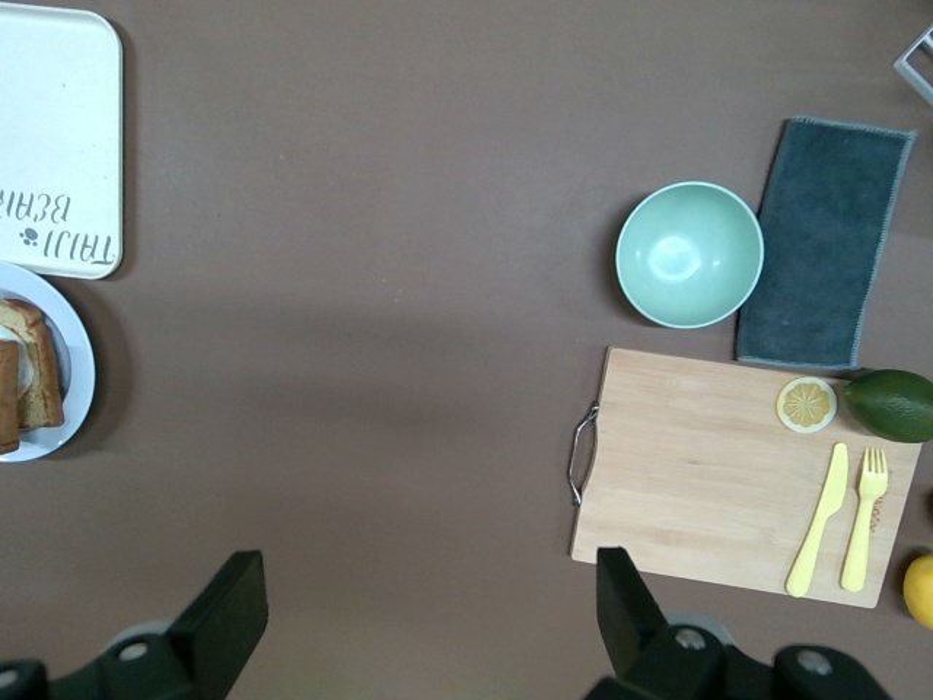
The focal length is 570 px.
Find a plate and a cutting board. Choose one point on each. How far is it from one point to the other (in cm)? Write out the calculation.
Plate: pixel (80, 343), depth ≈ 58.8 cm
Cutting board: pixel (731, 474), depth ≈ 58.5 cm
Difference across the image ≈ 69.6 cm
Depth difference = 58.8 - 58.5 = 0.3 cm
Straight-line distance = √(difference across the image² + depth difference²) = √(69.6² + 0.3²) = 69.6 cm
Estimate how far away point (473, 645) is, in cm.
64.5
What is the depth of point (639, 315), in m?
0.578
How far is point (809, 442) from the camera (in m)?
0.575
